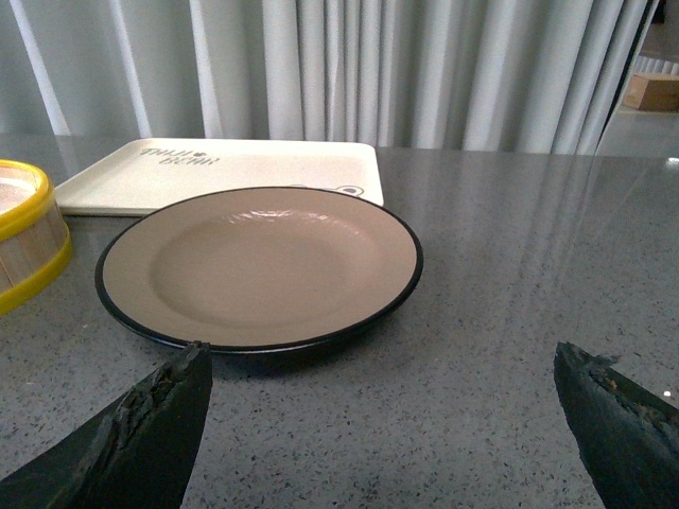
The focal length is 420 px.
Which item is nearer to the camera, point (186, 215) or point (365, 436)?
point (365, 436)

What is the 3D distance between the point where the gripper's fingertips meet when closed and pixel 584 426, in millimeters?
47

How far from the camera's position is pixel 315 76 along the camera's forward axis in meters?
0.663

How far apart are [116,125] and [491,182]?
2.163ft

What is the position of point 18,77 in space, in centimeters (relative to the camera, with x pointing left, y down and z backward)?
(55.4, -31.4, -72.2)

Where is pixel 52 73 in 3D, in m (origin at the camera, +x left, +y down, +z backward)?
(0.469, -0.304, -0.683)

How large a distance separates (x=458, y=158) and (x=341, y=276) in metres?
0.435

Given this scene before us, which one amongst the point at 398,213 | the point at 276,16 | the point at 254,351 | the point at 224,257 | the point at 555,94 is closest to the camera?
the point at 254,351

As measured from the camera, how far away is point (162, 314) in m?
0.251

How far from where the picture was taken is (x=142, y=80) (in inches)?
26.46

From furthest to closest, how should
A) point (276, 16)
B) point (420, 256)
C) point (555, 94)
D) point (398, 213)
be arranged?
point (555, 94)
point (276, 16)
point (398, 213)
point (420, 256)

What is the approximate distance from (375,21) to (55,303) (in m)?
0.549

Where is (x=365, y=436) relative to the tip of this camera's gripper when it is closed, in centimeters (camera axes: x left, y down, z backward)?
(-0.6, 7.3, -12.8)

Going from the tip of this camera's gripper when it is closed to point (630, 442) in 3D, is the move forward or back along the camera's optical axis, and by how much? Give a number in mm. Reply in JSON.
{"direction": "back", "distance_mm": 24}

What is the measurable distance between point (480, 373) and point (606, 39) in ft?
1.940

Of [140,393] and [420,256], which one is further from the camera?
[420,256]

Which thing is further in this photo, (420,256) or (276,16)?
(276,16)

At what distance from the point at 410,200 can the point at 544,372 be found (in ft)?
0.962

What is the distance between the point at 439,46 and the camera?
2.082 feet

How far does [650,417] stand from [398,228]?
273mm

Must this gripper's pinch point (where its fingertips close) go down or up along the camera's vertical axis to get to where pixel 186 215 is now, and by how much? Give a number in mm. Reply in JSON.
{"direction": "up", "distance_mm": 60}

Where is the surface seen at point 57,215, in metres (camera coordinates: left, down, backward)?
(0.250, -0.039, -0.370)

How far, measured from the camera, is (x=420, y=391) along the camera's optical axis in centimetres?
25.6

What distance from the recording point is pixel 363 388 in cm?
25.7

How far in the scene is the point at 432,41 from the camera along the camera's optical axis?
25.14 inches

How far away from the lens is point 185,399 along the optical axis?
84 millimetres

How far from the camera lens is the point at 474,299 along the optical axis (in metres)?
0.341
